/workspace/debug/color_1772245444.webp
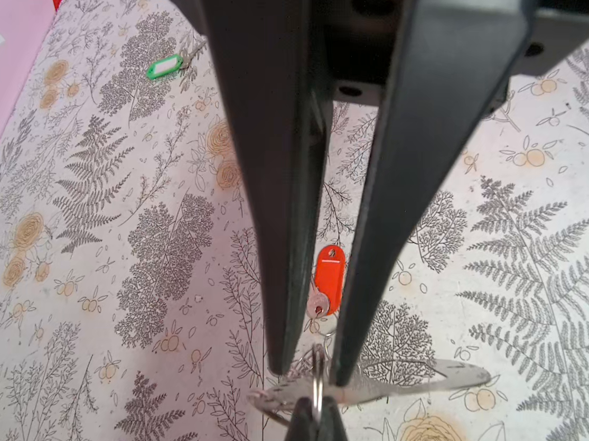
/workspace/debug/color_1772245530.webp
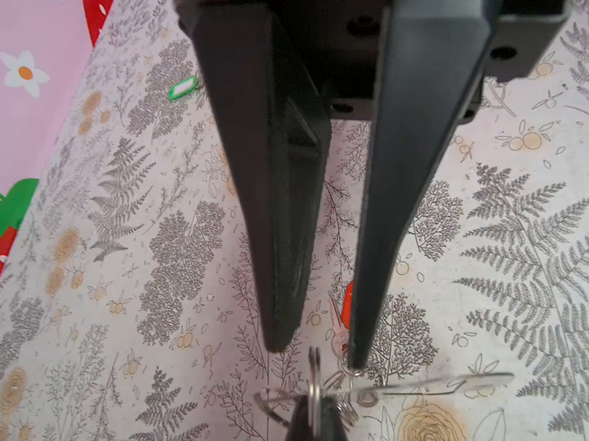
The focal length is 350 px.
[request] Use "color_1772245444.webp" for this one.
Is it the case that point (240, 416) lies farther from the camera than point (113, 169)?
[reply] no
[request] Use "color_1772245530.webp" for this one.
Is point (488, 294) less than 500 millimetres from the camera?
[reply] yes
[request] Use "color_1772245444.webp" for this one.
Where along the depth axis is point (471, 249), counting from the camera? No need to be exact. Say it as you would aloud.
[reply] two hundred thirty-six millimetres
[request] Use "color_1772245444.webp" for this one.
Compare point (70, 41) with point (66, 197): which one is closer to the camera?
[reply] point (66, 197)
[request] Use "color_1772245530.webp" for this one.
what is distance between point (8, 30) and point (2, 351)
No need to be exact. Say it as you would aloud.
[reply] four hundred twenty-four millimetres
